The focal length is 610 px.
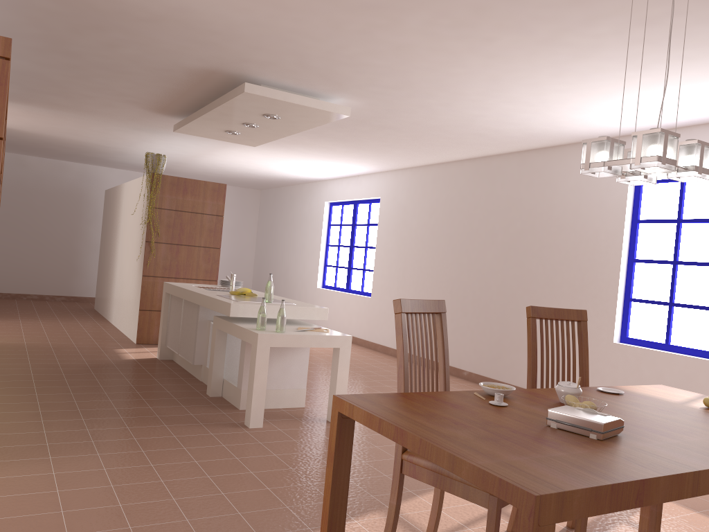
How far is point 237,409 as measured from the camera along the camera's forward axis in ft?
15.2

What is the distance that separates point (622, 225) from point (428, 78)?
2.28m

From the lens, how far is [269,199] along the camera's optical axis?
40.4ft

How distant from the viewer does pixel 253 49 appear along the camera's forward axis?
3.98 metres

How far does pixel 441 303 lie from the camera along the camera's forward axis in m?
2.64

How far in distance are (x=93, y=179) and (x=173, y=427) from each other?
840cm

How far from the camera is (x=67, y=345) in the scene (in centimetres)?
666

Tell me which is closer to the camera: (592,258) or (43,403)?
(43,403)

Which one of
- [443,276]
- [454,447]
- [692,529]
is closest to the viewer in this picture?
[454,447]

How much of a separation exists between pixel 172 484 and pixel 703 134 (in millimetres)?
4484

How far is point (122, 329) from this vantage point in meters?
7.98

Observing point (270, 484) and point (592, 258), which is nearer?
point (270, 484)

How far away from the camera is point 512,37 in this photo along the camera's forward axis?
3.37 meters

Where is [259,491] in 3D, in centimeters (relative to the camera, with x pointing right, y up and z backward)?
(-47, -113, -307)

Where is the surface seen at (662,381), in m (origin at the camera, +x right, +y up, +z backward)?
(2.44, -0.91, -4.86)

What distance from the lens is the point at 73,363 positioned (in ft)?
18.9

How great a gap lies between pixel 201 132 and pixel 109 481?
160 inches

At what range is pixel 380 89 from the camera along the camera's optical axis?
4.62 metres

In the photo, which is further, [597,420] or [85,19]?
[85,19]

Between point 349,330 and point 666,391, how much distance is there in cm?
659

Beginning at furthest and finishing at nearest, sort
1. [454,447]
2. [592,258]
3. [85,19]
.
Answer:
[592,258] > [85,19] > [454,447]

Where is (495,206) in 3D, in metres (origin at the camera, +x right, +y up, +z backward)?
(1.53, 0.65, -6.66)

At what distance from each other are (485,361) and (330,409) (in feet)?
8.58
